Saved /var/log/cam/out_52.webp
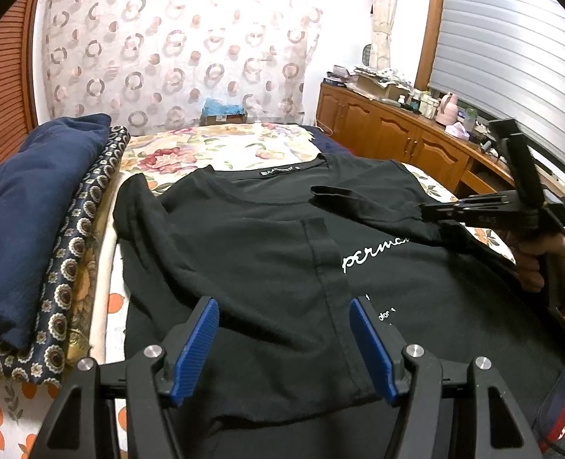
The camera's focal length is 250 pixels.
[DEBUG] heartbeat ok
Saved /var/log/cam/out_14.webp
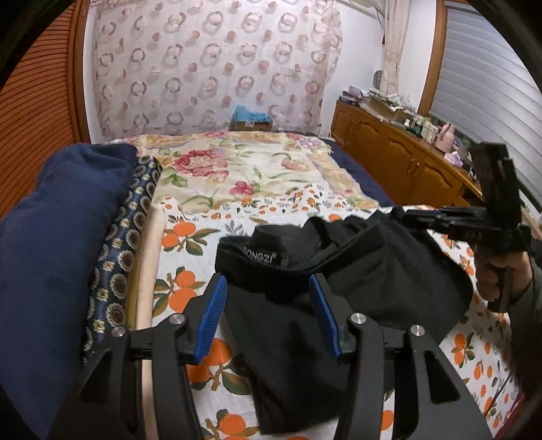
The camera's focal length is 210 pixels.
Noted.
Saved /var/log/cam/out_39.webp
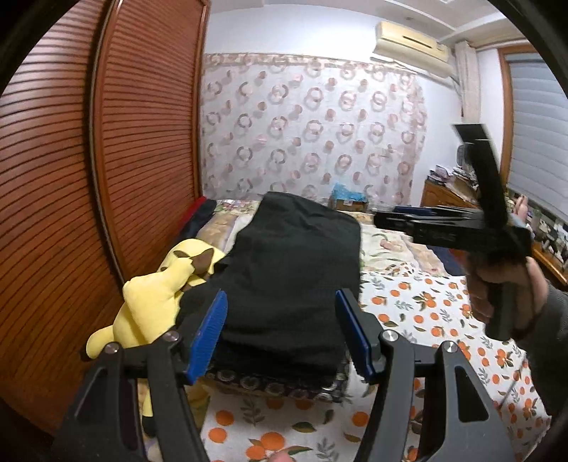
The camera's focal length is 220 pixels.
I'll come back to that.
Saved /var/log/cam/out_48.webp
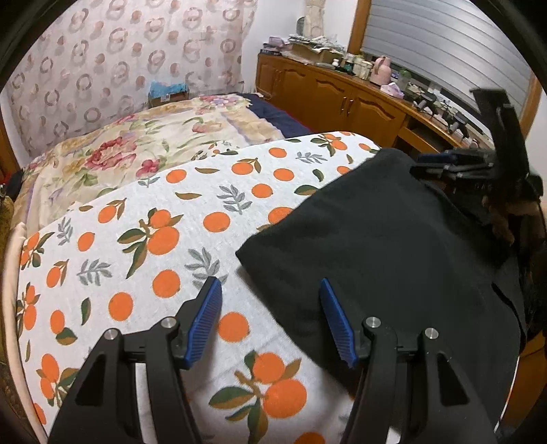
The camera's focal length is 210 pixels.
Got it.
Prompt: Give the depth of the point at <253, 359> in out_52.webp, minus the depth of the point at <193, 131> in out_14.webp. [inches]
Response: -60.1 inches

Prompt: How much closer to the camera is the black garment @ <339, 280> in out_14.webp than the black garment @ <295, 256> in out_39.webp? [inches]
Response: 3.5 inches

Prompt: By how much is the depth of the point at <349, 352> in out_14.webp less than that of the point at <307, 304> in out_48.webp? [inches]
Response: 2.3 inches

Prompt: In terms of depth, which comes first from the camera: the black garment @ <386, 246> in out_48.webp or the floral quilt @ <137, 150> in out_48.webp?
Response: The black garment

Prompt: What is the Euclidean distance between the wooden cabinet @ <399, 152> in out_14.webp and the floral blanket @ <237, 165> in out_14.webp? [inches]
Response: Approximately 46.2 inches

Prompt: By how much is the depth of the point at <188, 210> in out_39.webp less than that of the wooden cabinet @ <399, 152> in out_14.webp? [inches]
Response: 6.5 inches

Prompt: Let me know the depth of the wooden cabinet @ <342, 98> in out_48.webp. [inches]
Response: Approximately 44.3 inches

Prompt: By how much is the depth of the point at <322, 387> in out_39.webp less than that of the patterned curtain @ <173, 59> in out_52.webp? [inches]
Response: 49.1 inches

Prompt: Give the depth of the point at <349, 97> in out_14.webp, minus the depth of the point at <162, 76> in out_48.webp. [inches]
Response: 17.3 inches

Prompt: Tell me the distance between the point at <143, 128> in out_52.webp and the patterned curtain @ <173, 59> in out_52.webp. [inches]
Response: Approximately 23.1 inches

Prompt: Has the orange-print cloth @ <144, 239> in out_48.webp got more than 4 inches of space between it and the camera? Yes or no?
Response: Yes

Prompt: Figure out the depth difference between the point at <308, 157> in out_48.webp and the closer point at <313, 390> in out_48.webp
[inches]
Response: Approximately 5.6 inches

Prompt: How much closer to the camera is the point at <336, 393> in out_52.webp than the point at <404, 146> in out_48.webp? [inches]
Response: 34.8 inches

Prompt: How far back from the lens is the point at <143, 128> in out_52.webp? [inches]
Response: Approximately 64.4 inches

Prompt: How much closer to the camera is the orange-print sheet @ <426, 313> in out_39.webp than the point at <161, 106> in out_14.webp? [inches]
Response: 43.3 inches

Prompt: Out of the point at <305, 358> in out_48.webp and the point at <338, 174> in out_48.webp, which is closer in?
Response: The point at <305, 358> in out_48.webp

